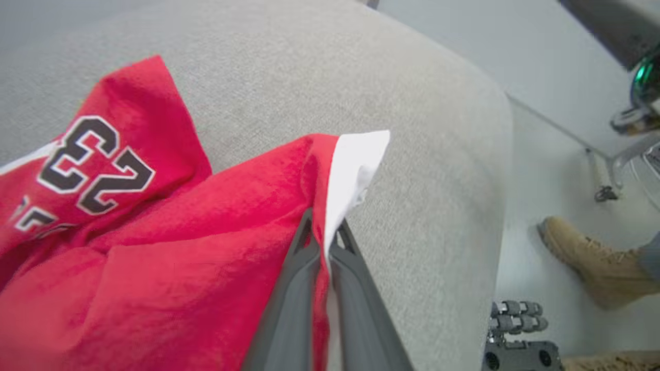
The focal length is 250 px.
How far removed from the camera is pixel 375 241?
0.586 feet

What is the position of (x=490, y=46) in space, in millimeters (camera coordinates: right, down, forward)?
(594, -559, 913)

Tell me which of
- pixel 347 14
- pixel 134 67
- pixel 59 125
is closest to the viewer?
pixel 134 67

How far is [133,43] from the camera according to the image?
0.233 metres

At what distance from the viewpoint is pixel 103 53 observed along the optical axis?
217 mm

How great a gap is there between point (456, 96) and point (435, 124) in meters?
0.081

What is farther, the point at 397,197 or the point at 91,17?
the point at 91,17

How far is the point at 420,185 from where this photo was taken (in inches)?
8.66

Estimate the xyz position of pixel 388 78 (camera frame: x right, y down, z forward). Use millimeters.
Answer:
(69, -139, 297)

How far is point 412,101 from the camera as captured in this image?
0.283 m

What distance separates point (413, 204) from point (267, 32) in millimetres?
259

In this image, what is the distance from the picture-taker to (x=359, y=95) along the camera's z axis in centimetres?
26.3

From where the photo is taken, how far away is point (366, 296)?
2.62 inches

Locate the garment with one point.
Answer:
(154, 247)

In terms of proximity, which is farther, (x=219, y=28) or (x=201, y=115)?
(x=219, y=28)

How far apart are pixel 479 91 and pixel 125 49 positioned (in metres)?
0.414

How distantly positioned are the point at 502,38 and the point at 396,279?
3.727 feet

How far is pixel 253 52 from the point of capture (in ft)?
0.853
